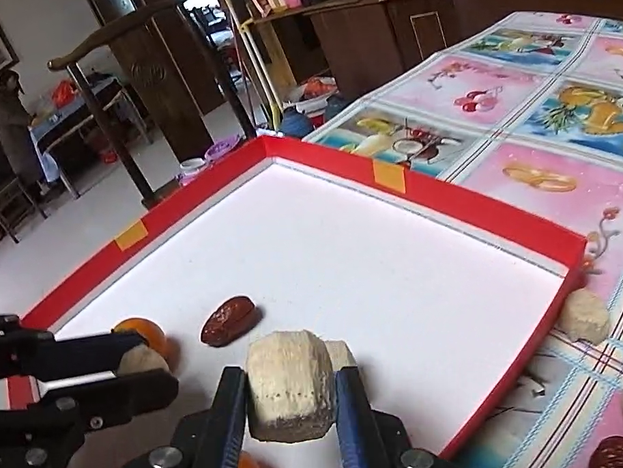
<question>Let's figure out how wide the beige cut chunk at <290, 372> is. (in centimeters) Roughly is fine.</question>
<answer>2cm</answer>
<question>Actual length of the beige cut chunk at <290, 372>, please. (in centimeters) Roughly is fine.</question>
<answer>3cm</answer>
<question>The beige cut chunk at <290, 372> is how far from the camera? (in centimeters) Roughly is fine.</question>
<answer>11cm</answer>
